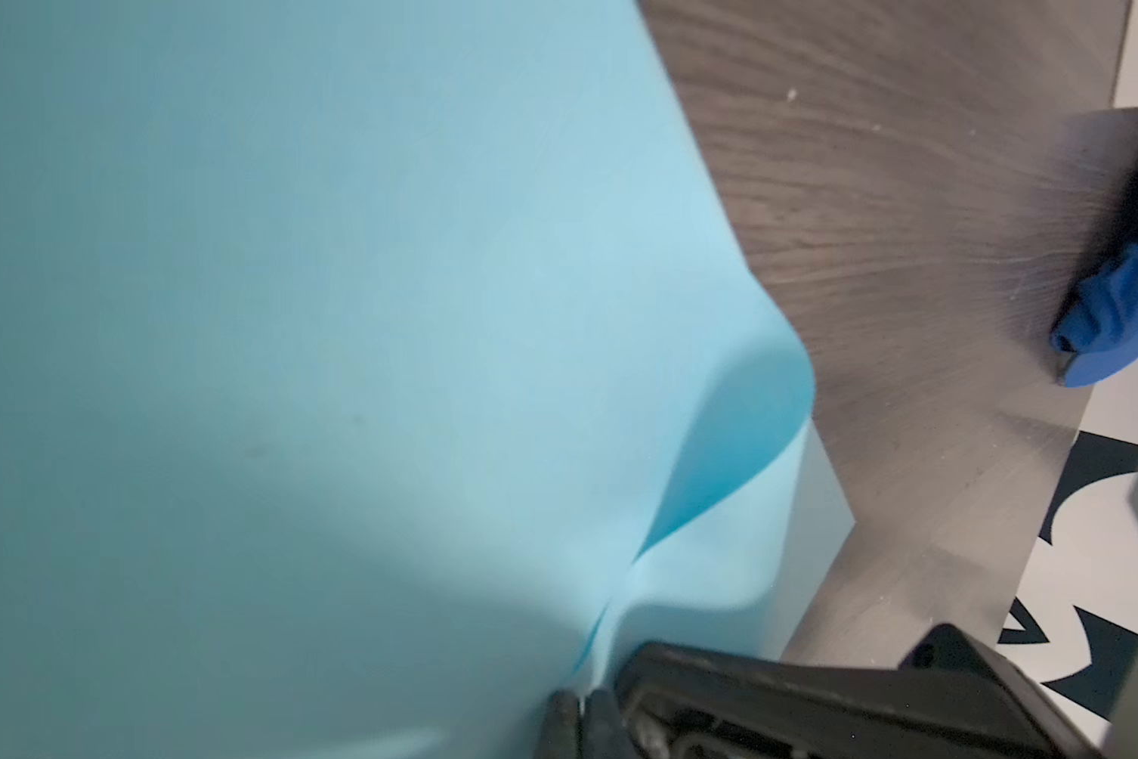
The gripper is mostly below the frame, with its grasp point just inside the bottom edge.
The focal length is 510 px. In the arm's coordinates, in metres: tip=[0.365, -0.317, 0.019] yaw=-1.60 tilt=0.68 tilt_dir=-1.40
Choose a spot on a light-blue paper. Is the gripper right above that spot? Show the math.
Light-blue paper: pixel (168, 234)
Where the gripper would land: (556, 710)
Offset right in the image ≈ -0.042 m
Offset up in the image ≈ 0.080 m
Image right, in the arm's axes = (cos(yaw), sin(yaw)) = (cos(-1.60), sin(-1.60)) = (-0.029, -1.000)
Image up, in the arm's axes = (-sin(yaw), cos(yaw)) = (1.000, -0.029)
Move = offset right · image right + offset up · image up = -0.042 · (-0.029, -1.000) + 0.080 · (1.000, -0.029) = (0.081, 0.040) m
Goal = tip + move = (0.365, -0.317) + (0.081, 0.040) = (0.446, -0.277) m
Length of the move = √(0.081² + 0.040²) = 0.090 m
Lined up (within 0.02 m)? 0.090 ≥ 0.02, so no
